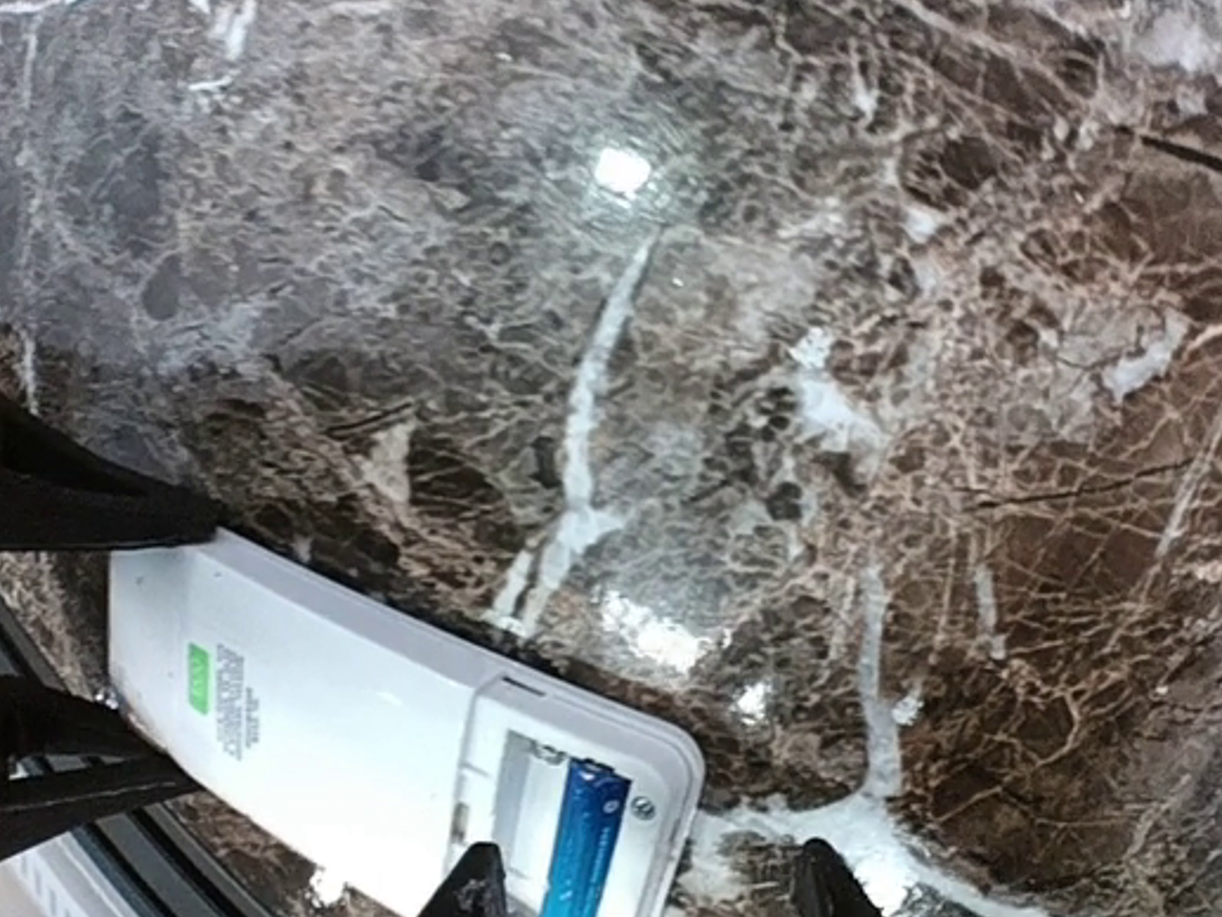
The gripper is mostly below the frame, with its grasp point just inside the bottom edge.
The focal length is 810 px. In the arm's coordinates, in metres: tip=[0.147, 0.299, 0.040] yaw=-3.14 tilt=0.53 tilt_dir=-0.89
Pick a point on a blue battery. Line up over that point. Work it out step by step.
Blue battery: at (596, 790)
Spot straight below the gripper: (712, 789)
Error right in the image ≈ -0.016 m
Error up in the image ≈ 0.002 m
Image right, in the arm's axes = (cos(yaw), sin(yaw)) = (cos(-3.14), sin(-3.14)) = (-1.000, -0.002)
Image up, in the arm's axes = (-sin(yaw), cos(yaw)) = (0.002, -1.000)
Move = error right × image right + error up × image up = -0.016 × (-1.000, -0.002) + 0.002 × (0.002, -1.000) = (0.016, -0.002) m
Goal = tip + move = (0.147, 0.299) + (0.016, -0.002) = (0.163, 0.297) m
Length of the move = √(0.016² + (-0.002)²) = 0.016 m
Lined up already (within 0.02 m)? 0.016 < 0.02, so yes
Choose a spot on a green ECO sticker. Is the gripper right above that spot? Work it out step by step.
Green ECO sticker: at (197, 653)
Spot straight below the gripper: (712, 789)
Error right in the image ≈ -0.102 m
Error up in the image ≈ 0.013 m
Image right, in the arm's axes = (cos(yaw), sin(yaw)) = (cos(-3.14), sin(-3.14)) = (-1.000, -0.002)
Image up, in the arm's axes = (-sin(yaw), cos(yaw)) = (0.002, -1.000)
Move = error right × image right + error up × image up = -0.102 × (-1.000, -0.002) + 0.013 × (0.002, -1.000) = (0.102, -0.013) m
Goal = tip + move = (0.147, 0.299) + (0.102, -0.013) = (0.249, 0.286) m
Length of the move = √(0.102² + (-0.013)²) = 0.103 m
Lined up (within 0.02 m)? 0.103 ≥ 0.02, so no
